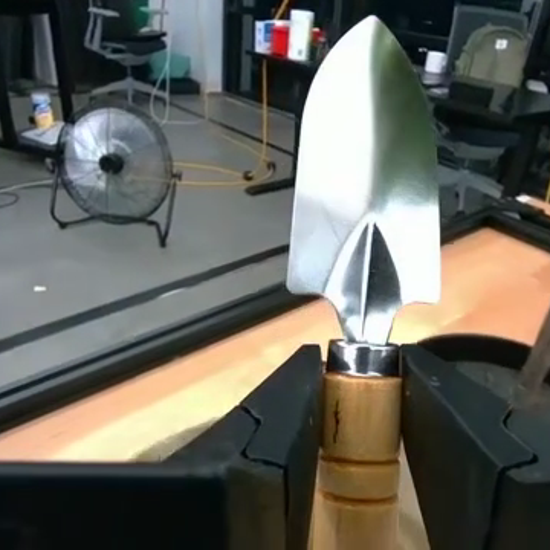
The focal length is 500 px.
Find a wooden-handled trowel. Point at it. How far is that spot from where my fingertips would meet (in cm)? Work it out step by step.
Where the fingertips would meet: at (357, 366), depth ≈ 11.0 cm
Wooden-handled trowel: at (365, 196), depth ≈ 10.7 cm
Forward = object depth − fingertip depth = 10.7 − 11.0 = -0.3 cm
Right of the fingertips ≈ 0.2 cm
Down from the fingertips ≈ -3.7 cm
Distance = √(forward² + right² + down²) = √((-0.3)² + 0.2² + (-3.7)²) = 3.7 cm
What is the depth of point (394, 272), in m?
0.10
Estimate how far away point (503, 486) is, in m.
0.06
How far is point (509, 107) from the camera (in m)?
1.88
